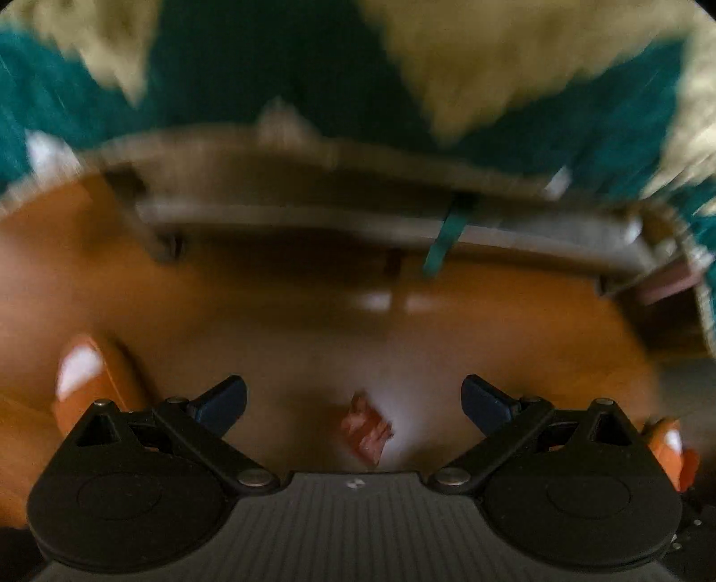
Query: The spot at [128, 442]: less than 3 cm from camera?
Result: Nope.
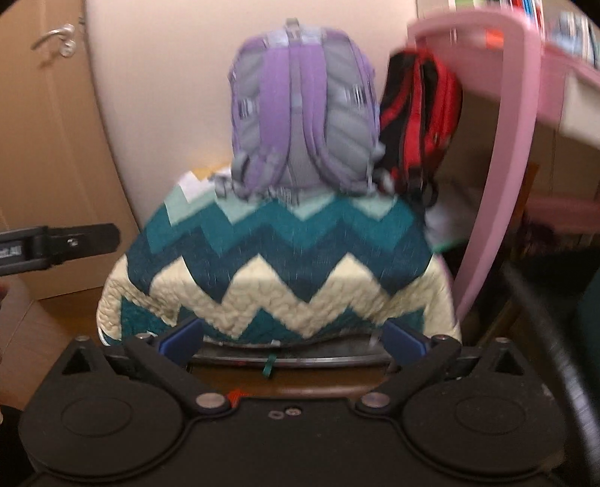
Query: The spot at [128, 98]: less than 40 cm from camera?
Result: Nope.
